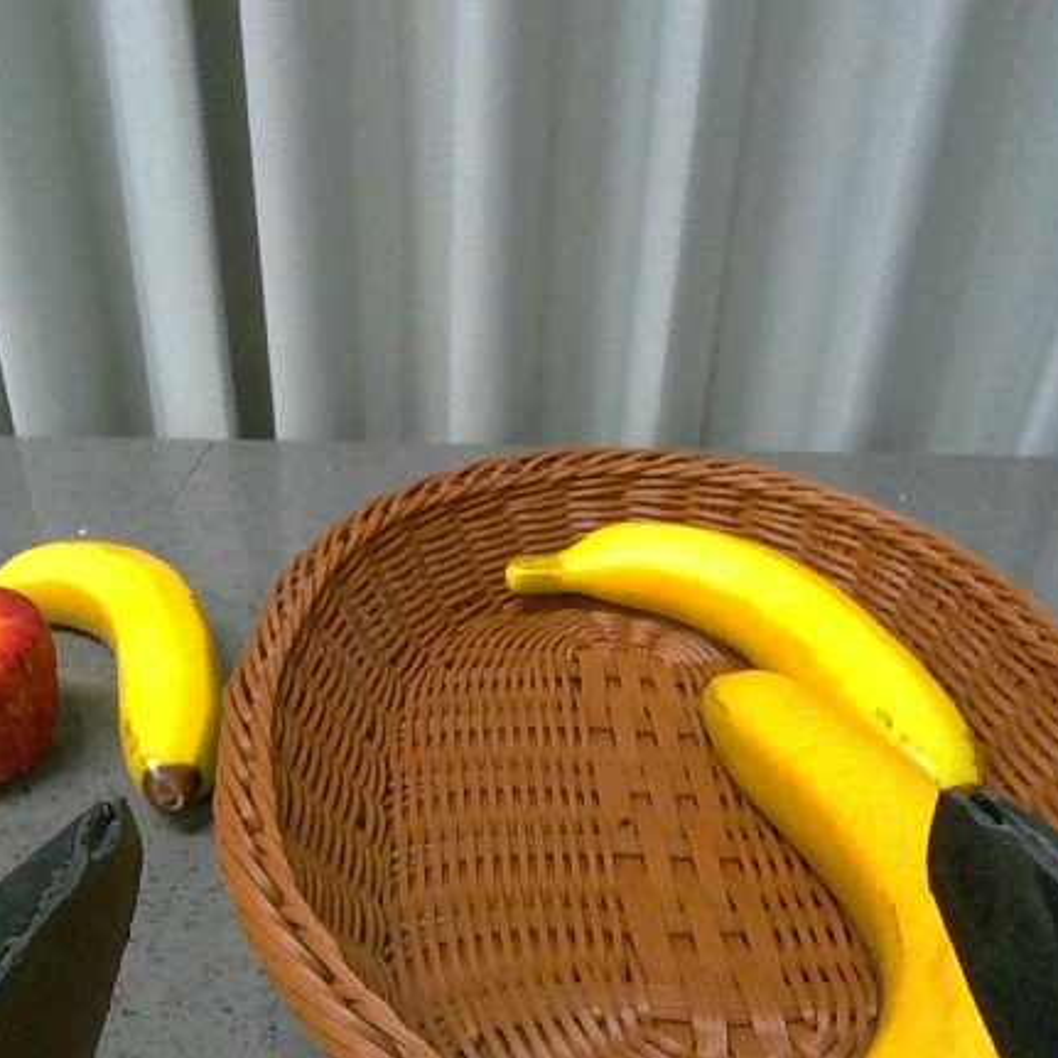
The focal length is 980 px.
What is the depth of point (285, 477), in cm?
58.5
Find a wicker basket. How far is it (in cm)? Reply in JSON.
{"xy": [509, 889], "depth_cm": 28.4}
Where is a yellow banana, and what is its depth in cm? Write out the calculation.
Location: (737, 590)
Edges: (578, 540), (958, 713)
Size in the image = sqrt((958 - 578)**2 + (713 - 540)**2) = 418 px
Real size ~ 15.9 cm
Distance from the camera = focal length * real size / size in the image = 980 * 15.9 / 418 = 37.3 cm
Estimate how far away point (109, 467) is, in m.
0.60
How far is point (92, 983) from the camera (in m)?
0.09
